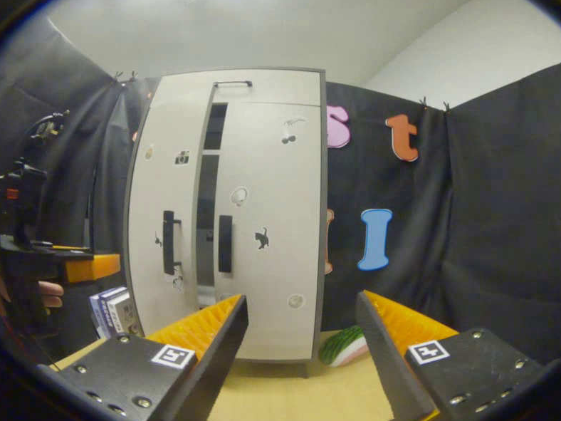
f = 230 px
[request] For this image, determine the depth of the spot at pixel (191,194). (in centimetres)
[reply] The spot at pixel (191,194) lies at roughly 51.7 centimetres from the camera.
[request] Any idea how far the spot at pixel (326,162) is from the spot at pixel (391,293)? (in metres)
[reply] The spot at pixel (391,293) lies at a distance from the spot at pixel (326,162) of about 0.825 metres.
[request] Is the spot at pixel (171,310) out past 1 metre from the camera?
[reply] No
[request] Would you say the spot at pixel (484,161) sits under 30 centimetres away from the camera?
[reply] No
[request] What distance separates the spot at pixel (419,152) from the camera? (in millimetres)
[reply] The depth of the spot at pixel (419,152) is 970 millimetres.
